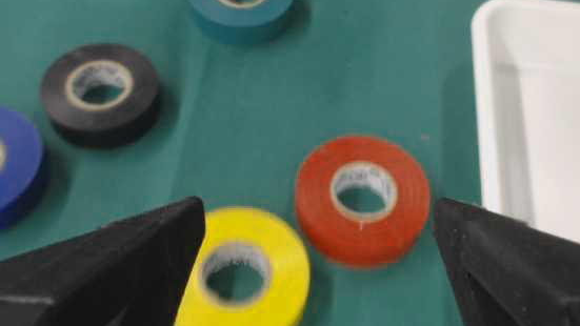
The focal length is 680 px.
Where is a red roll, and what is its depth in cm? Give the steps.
Position in the image: (356, 239)
Endpoints: (296, 201), (430, 201)
Apparent span = 430 − 296 = 134 px
Actual span ≈ 7.1 cm
Depth = focal length × actual span ÷ apparent span = 680 × 7.1 ÷ 134 = 36.0 cm
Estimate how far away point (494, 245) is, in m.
0.11
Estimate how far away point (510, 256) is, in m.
0.11
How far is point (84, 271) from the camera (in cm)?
10.1
